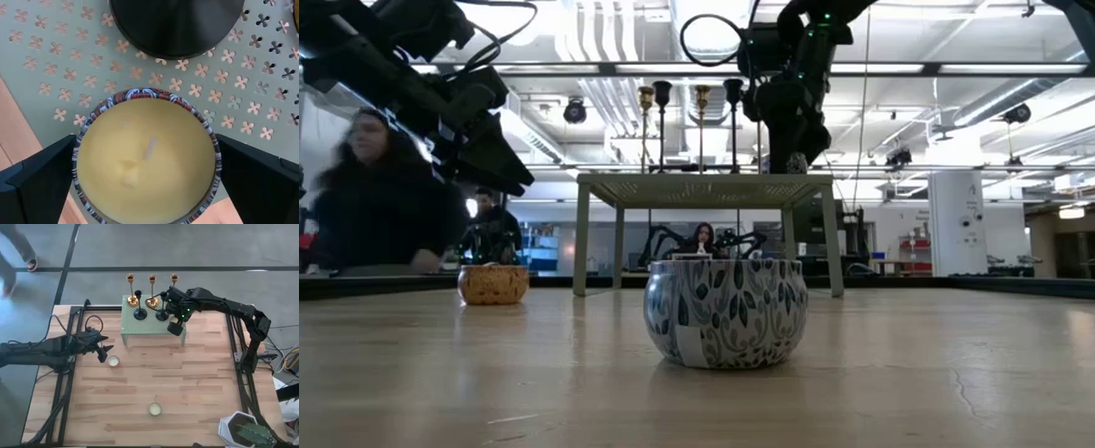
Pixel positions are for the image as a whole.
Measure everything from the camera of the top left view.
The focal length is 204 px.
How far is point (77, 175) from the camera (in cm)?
8.6
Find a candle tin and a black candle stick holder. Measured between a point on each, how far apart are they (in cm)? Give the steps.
Candle tin: at (146, 158), depth ≈ 9.6 cm
Black candle stick holder: at (177, 22), depth ≈ 9.3 cm
Difference across the image ≈ 6.5 cm
Depth difference = 9.6 - 9.3 = 0.3 cm
Straight-line distance = √(difference across the image² + depth difference²) = √(6.5² + 0.3²) = 6.5 cm
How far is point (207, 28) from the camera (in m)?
0.095
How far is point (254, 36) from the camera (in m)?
0.107
